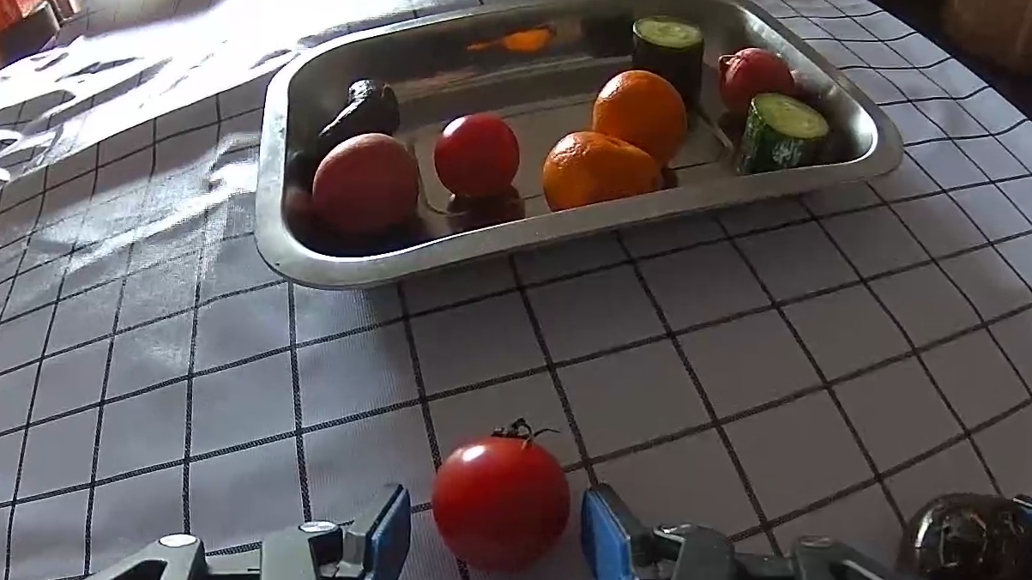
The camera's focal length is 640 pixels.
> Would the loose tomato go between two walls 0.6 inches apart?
No
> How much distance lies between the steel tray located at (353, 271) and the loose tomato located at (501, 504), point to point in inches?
About 3.3 inches.
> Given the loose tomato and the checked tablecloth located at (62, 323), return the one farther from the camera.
The checked tablecloth is further away.
